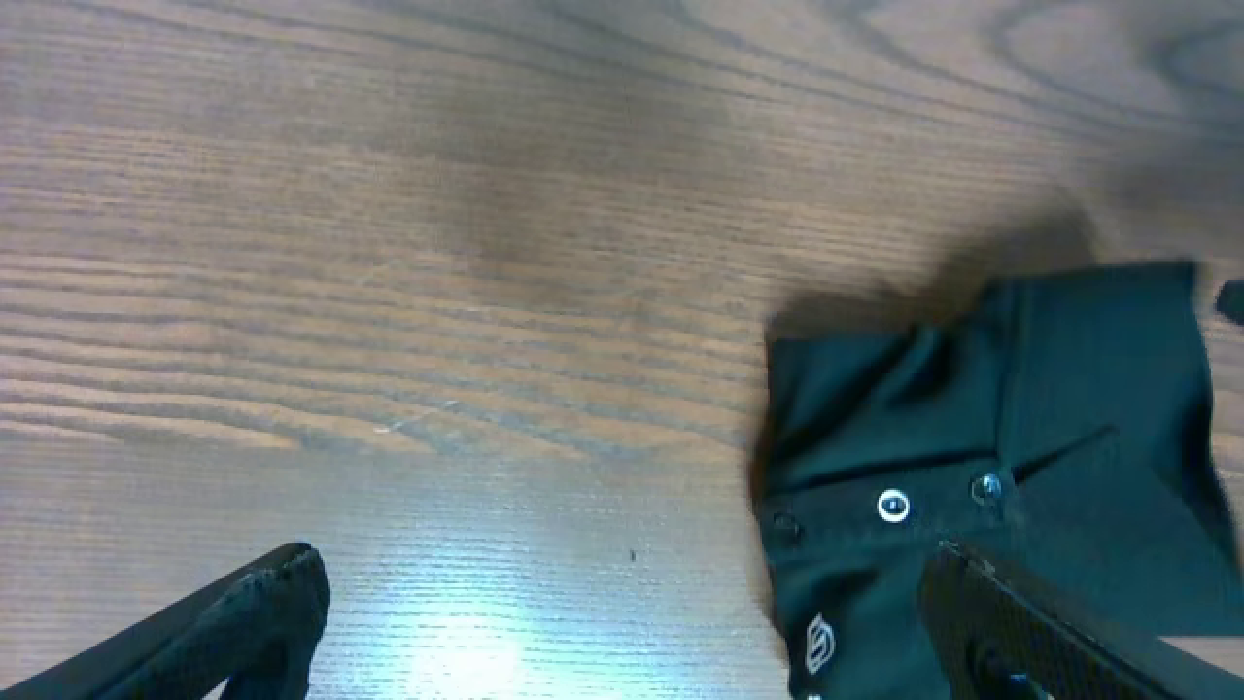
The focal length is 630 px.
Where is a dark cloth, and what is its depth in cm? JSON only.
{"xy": [1046, 399], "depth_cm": 28.9}
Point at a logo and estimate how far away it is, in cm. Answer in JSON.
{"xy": [823, 644], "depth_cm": 27.7}
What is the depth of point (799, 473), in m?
0.285
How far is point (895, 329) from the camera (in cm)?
33.5
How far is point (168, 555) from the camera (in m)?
0.275
